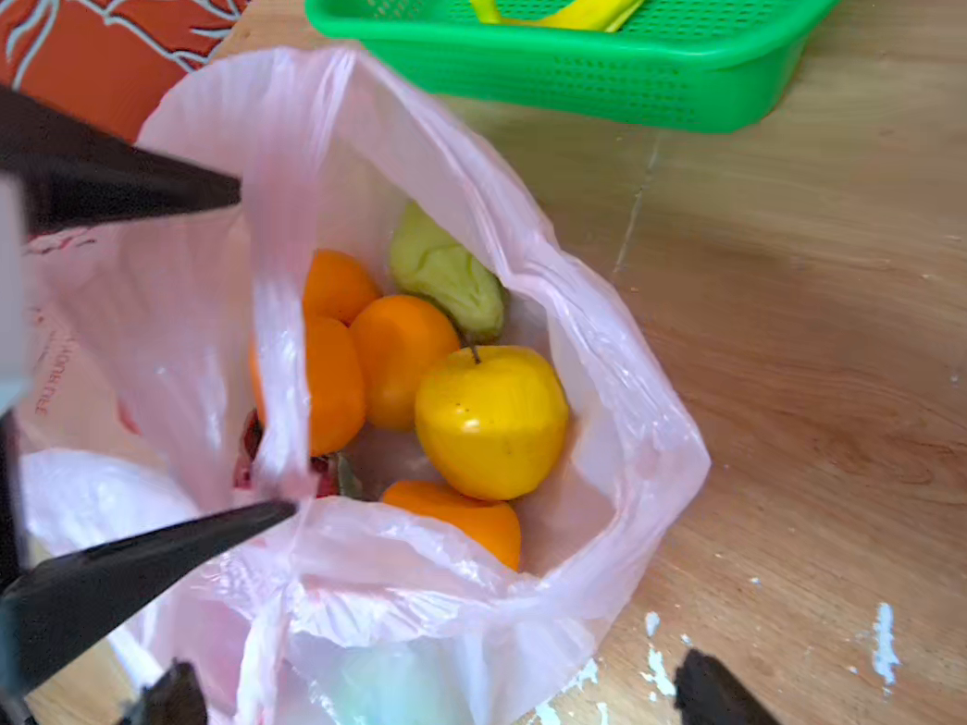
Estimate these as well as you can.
Question: gripper aperture needed for the fruit at [492, 409] (inches)? Leave out the unit.
Answer: 2.9

Question: How far would I have to move to get from the fruit at [492, 409] to the orange at [405, 336] in a straight line (inches)? Leave out the unit.
Answer: 3.1

Question: In terms of distance to the camera, which is greater: the fruit at [492, 409] or the orange at [405, 336]?
Answer: orange

